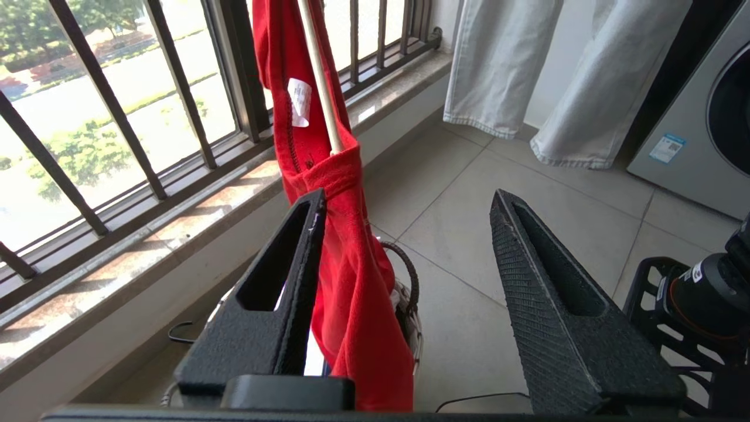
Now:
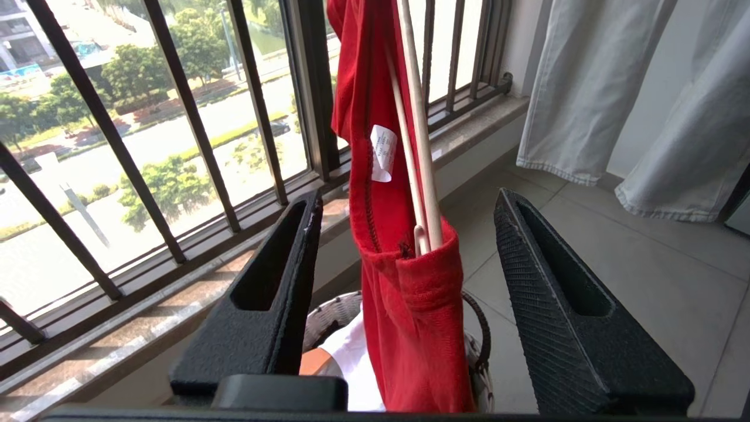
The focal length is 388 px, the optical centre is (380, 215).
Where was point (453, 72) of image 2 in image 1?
[382, 27]
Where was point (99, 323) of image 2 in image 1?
[13, 304]
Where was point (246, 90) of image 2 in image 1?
[159, 46]
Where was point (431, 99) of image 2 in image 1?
[361, 55]
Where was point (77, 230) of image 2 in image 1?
out of view
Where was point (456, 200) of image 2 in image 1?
[391, 159]
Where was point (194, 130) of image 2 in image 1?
[100, 93]
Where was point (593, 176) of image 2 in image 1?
[512, 129]
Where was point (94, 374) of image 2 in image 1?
[14, 356]
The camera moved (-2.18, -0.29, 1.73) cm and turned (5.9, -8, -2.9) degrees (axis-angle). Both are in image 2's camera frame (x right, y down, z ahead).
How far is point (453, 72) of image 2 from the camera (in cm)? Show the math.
Same point in image 1: (382, 27)
Lens distortion: small
With the camera's turn undone = (382, 27) rotated by (-5.9, 8, 2.9) degrees = (444, 74)
Shift in x = 444 − 453 = -9 px, too small to triangulate
Estimated depth ≈ 102.5 cm
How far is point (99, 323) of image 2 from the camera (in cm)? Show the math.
Same point in image 1: (13, 304)
Lens distortion: small
With the camera's turn undone = (13, 304) rotated by (-5.9, 8, 2.9) degrees = (92, 319)
Shift in x = 92 − 99 = -7 px, too small to triangulate
Estimated depth ≈ 59.1 cm
